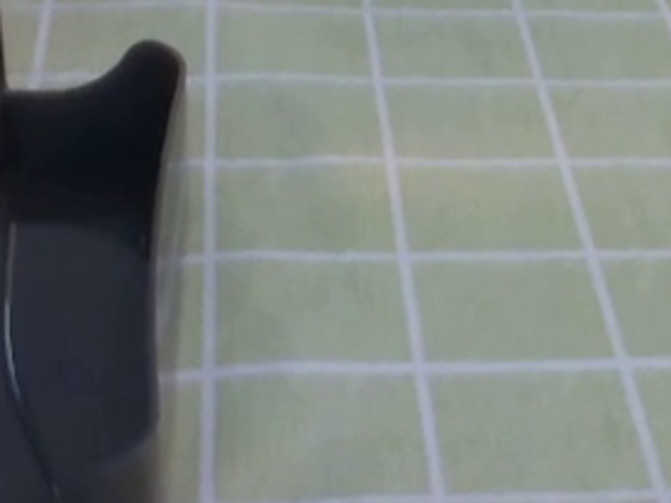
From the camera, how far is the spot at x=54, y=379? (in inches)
13.5 in

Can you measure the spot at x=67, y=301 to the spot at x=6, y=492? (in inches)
2.4 in

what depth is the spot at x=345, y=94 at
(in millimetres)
439 mm

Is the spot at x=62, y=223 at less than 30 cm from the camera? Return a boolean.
false

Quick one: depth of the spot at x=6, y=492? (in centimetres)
31.7 cm

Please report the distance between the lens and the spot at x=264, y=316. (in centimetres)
36.1 cm

